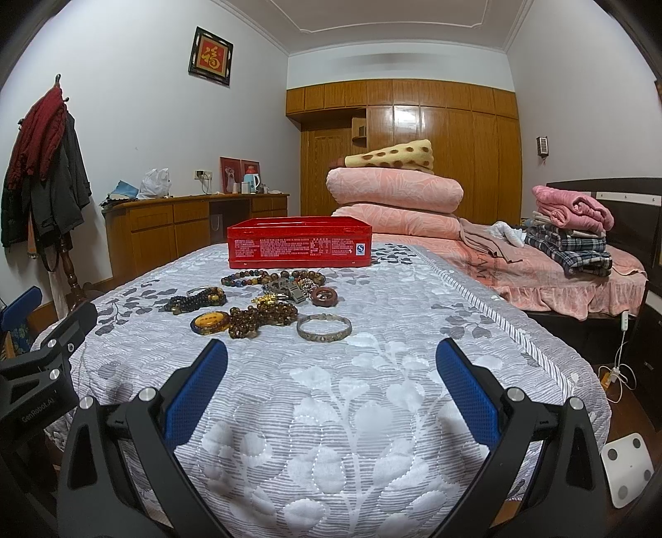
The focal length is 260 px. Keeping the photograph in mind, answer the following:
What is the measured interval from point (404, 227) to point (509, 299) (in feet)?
1.827

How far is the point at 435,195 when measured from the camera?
40.49 inches

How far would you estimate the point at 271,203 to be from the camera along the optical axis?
9.046ft

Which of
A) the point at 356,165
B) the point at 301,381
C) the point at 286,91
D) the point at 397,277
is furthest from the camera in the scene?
the point at 286,91

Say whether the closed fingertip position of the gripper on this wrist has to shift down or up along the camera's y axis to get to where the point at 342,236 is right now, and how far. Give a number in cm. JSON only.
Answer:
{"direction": "up", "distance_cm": 9.4}

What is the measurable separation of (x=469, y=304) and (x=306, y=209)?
4245mm

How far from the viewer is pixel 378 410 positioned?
125 millimetres

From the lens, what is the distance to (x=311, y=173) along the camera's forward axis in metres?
4.120

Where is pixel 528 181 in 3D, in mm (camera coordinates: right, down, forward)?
(2610, -1200, 2472)

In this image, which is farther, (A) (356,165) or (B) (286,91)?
(B) (286,91)

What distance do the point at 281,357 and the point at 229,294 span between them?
156 millimetres

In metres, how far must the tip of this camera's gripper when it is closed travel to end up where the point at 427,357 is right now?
0.084

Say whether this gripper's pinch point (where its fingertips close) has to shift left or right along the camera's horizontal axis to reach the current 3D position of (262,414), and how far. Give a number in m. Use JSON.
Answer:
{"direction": "left", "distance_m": 0.040}

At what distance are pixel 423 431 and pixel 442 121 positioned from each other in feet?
12.442

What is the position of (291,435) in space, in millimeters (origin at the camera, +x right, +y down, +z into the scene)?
(-21, 84, 110)

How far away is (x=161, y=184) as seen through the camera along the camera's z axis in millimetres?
1481

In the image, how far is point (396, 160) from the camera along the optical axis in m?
1.103

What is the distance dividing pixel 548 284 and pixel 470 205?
270.7 cm

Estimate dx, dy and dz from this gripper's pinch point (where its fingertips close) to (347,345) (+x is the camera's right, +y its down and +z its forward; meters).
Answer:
(0.011, 0.022, 0.066)

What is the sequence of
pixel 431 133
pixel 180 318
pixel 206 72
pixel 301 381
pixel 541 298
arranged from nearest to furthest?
pixel 301 381
pixel 180 318
pixel 541 298
pixel 206 72
pixel 431 133

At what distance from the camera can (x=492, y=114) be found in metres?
2.558

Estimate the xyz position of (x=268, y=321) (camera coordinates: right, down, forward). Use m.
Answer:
(-0.060, 0.047, 0.231)

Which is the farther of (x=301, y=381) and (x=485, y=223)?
(x=485, y=223)

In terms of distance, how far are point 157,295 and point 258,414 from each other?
0.826 ft

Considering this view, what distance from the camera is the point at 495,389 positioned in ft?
0.219

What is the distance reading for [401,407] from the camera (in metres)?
0.126

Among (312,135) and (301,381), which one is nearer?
(301,381)
